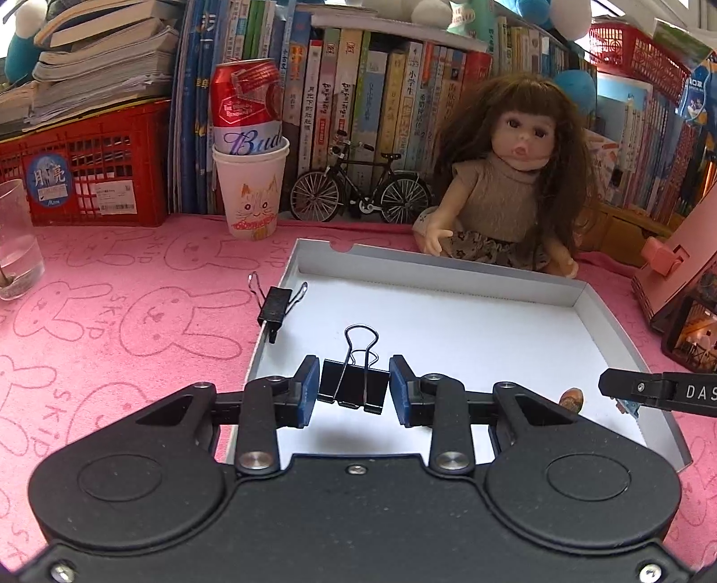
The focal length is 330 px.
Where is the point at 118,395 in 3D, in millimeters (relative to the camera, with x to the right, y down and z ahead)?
(-149, 70, 162)

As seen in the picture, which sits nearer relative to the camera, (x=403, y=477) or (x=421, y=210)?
(x=403, y=477)

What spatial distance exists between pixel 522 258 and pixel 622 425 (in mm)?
207

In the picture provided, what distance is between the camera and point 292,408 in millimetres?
97

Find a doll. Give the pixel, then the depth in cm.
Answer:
(507,189), 30.8 cm

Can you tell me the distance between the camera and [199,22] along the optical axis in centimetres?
23.7

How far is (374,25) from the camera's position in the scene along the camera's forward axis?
0.288 meters

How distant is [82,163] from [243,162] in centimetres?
23.6

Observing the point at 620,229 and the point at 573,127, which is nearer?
the point at 573,127

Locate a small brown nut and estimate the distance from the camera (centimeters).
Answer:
(572,398), 19.1 centimeters

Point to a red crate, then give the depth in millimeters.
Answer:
(85, 175), 290 millimeters

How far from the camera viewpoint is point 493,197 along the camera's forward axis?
316 millimetres

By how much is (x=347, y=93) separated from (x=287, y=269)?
23.3 cm

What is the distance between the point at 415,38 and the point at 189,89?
256 mm

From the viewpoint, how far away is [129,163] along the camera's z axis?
295mm

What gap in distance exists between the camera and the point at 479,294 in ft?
0.976

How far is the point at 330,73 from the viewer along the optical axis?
32.4 cm

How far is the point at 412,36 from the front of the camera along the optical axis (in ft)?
0.977

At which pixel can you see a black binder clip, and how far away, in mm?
[353, 386], 146 mm

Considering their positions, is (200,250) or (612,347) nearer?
(612,347)

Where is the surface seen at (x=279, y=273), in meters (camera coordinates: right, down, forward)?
(-0.069, -0.008, 0.292)

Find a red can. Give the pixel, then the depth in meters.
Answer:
(247, 105), 0.246 meters

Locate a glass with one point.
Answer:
(16, 251)
